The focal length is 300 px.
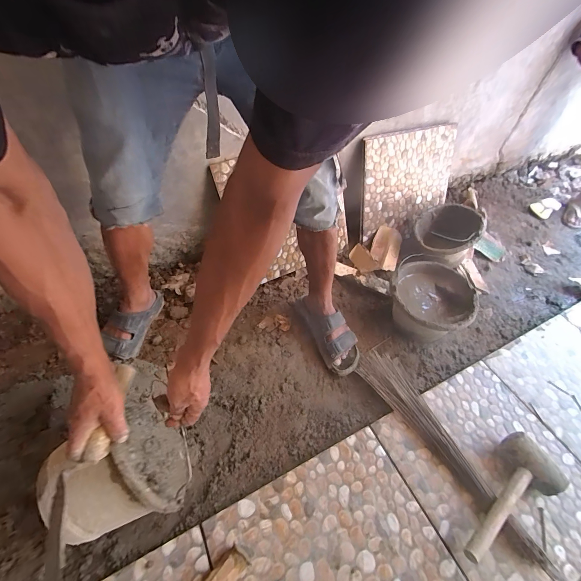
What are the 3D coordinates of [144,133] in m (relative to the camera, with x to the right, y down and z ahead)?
(-0.238, -0.257, 0.488)

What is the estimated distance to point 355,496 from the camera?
614 mm

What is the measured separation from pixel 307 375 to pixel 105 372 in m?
0.509

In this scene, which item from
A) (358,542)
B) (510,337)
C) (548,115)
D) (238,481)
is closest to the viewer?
(358,542)

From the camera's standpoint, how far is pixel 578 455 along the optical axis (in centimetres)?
70.5

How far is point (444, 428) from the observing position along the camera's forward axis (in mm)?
707

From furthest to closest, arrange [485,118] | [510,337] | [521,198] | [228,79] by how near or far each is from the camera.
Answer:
1. [521,198]
2. [485,118]
3. [510,337]
4. [228,79]

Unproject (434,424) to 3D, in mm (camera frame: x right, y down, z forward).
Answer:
(332, 309, 690)

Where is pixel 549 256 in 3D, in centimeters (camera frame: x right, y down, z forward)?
(106.9, -14.0, 123.4)

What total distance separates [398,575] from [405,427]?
265 millimetres

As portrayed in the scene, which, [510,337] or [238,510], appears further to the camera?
[510,337]

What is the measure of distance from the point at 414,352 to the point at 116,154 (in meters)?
0.853

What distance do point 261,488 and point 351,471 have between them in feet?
0.633

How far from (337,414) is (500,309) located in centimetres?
69.8

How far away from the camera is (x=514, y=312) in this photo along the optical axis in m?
1.016

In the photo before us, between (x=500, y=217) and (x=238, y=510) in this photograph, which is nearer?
(x=238, y=510)

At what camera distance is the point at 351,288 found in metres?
1.043

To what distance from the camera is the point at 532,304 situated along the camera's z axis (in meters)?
1.041

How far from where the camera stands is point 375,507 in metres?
0.606

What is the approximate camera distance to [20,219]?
295mm

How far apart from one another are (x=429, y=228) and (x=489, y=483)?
0.770 metres

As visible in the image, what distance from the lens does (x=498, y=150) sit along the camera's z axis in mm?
1316

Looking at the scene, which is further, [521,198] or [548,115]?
[521,198]
